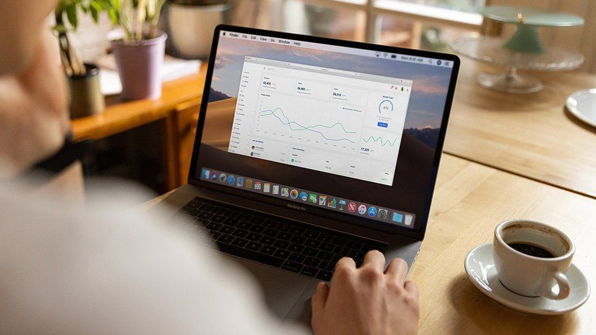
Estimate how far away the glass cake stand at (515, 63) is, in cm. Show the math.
Opposite edges: (450, 43), (579, 66)
Real span ≈ 37.5 cm
Span in pixels = √((579 − 450)² + (66 − 43)²) = 131 px
Focal length ≈ 560 px
Distance = focal length × real span ÷ span in pixels = 560 × 37.5 ÷ 131 = 160.3 cm
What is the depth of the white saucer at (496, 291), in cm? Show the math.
Opposite edges: (464, 266), (588, 297)
Real span ≈ 17.9 cm
Span in pixels = √((588 − 464)² + (297 − 266)²) = 128 px
Distance = focal length × real span ÷ span in pixels = 560 × 17.9 ÷ 128 = 78.3 cm
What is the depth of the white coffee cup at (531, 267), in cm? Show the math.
Opposite edges: (493, 252), (574, 252)
Real span ≈ 11.2 cm
Span in pixels = 574 − 493 = 81 px
Distance = focal length × real span ÷ span in pixels = 560 × 11.2 ÷ 81 = 77.4 cm
